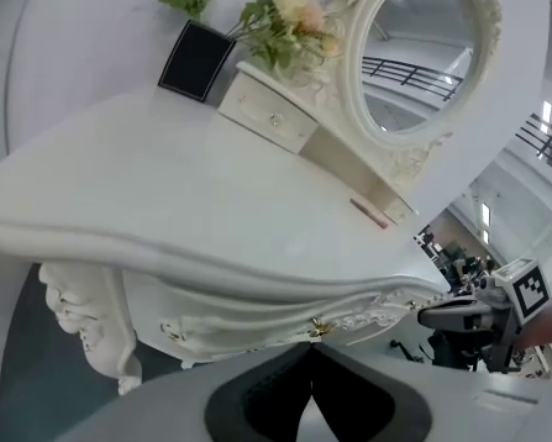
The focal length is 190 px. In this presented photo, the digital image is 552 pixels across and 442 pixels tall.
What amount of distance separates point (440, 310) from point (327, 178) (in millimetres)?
342

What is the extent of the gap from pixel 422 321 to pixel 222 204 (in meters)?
0.294

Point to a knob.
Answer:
(317, 327)

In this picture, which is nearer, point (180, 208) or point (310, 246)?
point (180, 208)

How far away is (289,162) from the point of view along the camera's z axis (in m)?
0.325

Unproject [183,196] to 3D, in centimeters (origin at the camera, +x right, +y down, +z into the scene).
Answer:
(-6.5, -1.8, 12.9)

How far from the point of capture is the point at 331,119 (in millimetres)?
453

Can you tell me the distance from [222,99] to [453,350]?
21.60 inches

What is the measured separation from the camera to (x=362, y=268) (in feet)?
0.621

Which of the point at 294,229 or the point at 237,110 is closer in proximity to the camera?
the point at 294,229

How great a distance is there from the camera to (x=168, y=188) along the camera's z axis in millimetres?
127

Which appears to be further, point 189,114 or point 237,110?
point 237,110

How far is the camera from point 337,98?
0.419 meters

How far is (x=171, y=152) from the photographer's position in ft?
0.528

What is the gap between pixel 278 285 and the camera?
11.0 centimetres

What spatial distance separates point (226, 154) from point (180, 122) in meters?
0.076

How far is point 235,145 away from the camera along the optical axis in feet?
0.811

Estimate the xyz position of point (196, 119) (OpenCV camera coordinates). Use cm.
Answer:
(-11.2, -14.3, 24.9)
